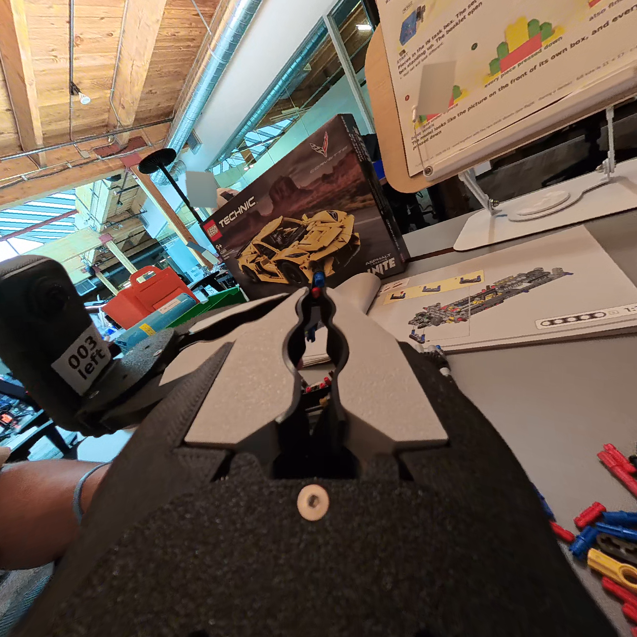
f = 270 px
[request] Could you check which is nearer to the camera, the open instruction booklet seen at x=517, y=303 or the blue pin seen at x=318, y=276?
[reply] The blue pin
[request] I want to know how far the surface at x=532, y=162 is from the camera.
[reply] 107.9 inches
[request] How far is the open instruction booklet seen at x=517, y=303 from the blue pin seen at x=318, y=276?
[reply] 9.2 inches
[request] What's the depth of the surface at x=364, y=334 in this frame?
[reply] 3.9 inches
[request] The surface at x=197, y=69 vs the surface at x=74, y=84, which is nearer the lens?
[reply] The surface at x=74, y=84
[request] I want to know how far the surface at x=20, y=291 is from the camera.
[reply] 5.3 inches
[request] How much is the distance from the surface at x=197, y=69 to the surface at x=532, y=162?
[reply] 183.3 inches
